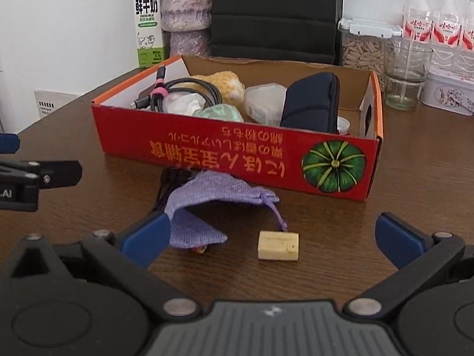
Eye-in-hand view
Question: To move the dark pouch away from the middle of the image, do I slide it left or right?
Answer: Right.

Question: If the dark pouch must leave the photo by the nearest side, which way does it travel, right or left?
Answer: Right.

